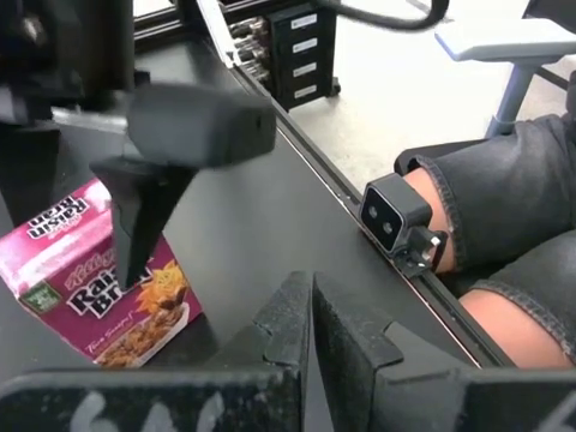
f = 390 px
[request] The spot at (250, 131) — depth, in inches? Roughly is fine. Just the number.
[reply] 5
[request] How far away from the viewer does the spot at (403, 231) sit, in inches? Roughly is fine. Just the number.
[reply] 11
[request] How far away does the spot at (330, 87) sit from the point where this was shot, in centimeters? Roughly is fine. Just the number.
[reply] 73
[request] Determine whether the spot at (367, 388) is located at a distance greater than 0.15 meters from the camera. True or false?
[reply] False
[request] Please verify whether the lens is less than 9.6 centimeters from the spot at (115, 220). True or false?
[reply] False
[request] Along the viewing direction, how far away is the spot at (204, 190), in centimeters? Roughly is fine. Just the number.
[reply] 36
